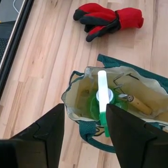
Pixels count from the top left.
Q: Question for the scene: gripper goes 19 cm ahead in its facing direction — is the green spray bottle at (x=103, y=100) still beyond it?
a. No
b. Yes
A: a
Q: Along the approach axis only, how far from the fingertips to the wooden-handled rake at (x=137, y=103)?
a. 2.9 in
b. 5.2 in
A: b
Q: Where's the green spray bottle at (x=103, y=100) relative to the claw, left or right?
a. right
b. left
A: a
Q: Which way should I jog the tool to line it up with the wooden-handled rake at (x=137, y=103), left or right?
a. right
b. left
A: a
